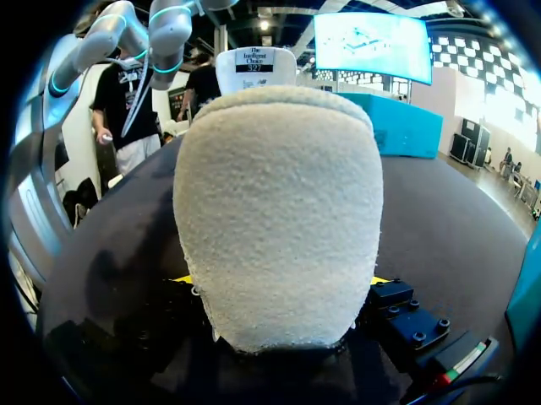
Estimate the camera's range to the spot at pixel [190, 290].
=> Around 0.070 meters.
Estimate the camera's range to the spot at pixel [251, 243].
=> Around 0.048 meters.
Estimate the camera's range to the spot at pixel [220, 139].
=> Around 0.043 meters.
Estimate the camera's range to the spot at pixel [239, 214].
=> Around 0.047 meters.
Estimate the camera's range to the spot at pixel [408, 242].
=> Around 0.149 meters.
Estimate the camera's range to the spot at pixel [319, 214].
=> Around 0.048 meters.
